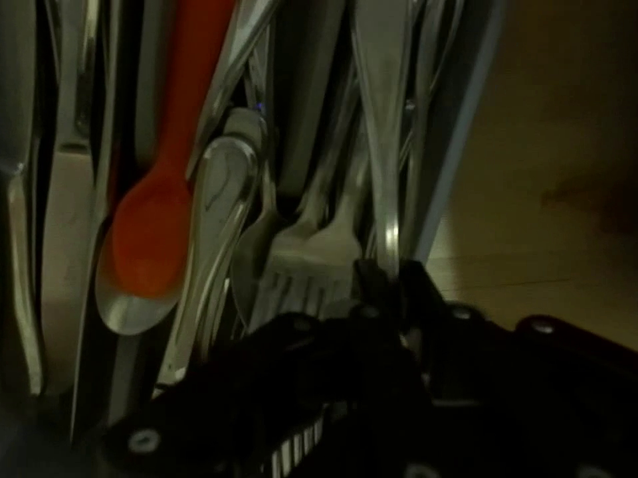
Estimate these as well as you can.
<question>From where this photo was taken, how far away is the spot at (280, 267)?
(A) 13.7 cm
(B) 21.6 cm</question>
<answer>(B) 21.6 cm</answer>
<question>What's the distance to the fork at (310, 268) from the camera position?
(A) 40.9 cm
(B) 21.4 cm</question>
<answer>(B) 21.4 cm</answer>
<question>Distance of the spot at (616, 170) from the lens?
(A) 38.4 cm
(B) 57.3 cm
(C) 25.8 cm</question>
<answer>(C) 25.8 cm</answer>
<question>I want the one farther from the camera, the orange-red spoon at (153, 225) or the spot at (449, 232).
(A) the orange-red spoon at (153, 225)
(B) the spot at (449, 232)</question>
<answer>(B) the spot at (449, 232)</answer>
